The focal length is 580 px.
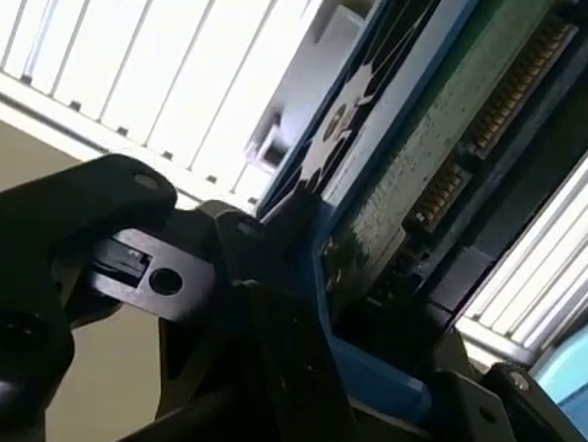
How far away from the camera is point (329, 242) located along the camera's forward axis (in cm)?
13.7

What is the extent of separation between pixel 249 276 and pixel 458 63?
0.209ft

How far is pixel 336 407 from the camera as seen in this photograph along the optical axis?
8.1cm

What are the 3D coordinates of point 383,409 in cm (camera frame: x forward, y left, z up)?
(10.8, -1.7, -3.6)

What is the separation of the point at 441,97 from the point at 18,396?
0.319ft

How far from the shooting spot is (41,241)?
8.8cm

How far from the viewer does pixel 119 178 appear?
0.372 feet

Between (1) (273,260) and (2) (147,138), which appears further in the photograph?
(2) (147,138)

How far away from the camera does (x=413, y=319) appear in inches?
4.62

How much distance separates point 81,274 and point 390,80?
9.4 centimetres

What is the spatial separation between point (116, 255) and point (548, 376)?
0.499m

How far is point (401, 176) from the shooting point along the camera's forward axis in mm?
124

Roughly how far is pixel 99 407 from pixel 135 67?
4.633 feet

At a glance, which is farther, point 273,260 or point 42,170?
point 42,170

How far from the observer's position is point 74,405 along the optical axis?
1638 millimetres

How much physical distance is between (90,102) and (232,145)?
0.118 meters

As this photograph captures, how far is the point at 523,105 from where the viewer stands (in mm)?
107

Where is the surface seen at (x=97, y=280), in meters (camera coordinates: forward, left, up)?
(0.107, 0.036, -0.011)

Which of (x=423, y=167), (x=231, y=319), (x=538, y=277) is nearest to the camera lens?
(x=231, y=319)

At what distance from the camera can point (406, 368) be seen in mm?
118

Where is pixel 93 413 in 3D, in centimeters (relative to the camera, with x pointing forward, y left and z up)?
(164.4, 58.1, -55.9)

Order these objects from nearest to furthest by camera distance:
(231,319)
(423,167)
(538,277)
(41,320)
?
(41,320), (231,319), (423,167), (538,277)

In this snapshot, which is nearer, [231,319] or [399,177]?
[231,319]
